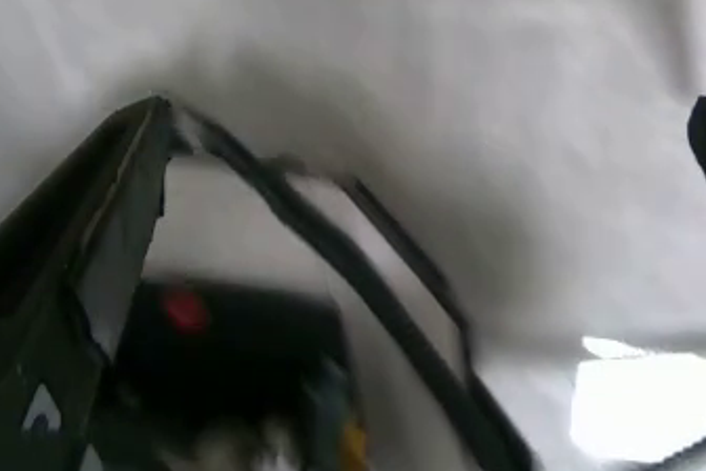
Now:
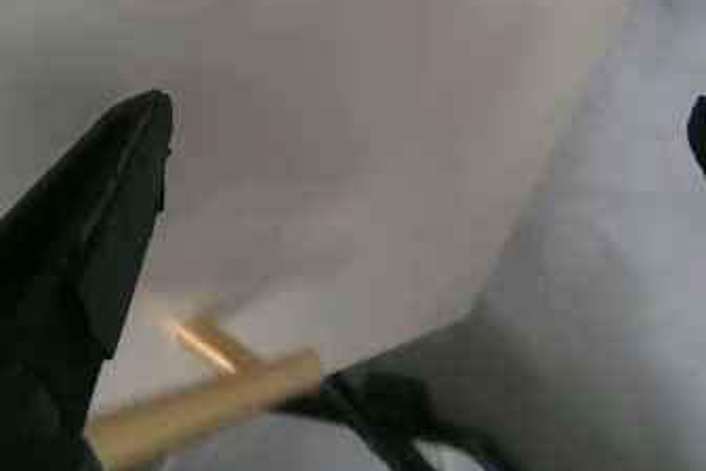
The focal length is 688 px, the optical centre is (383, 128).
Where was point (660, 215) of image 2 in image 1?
[659, 14]
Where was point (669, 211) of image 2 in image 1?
[667, 10]
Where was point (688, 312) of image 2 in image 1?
[680, 103]
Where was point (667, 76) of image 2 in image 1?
out of view
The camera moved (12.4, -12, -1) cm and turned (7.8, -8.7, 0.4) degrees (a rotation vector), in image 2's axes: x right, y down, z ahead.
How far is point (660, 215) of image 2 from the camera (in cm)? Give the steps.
Match in image 1: (659, 14)
Lens distortion: small
Corrected for the turn = (659, 14) rotated by (-7.8, 8.7, -0.4) degrees = (784, 101)
Parallax in x = 784 − 660 = 124 px
Pixels from centre = 784 − 383 = 401 px
Depth = (focal length × move right − pixels from centre × move ahead) / parallax = (688 × 12.4 − 401 × (-1)) / 124 = (8531.2 − (-401)) / 124 = 8932.2 / 124 = 72.0 cm
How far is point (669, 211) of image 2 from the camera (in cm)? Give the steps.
Match in image 1: (667, 10)
Lens distortion: small
Corrected for the turn = (667, 10) rotated by (-7.8, 8.7, -0.4) degrees = (793, 97)
Parallax in x = 793 − 669 = 124 px
Pixels from centre = 793 − 383 = 410 px
Depth = (focal length × move right − pixels from centre × move ahead) / parallax = (688 × 12.4 − 410 × (-1)) / 124 = (8531.2 − (-410)) / 124 = 8941.2 / 124 = 72.1 cm
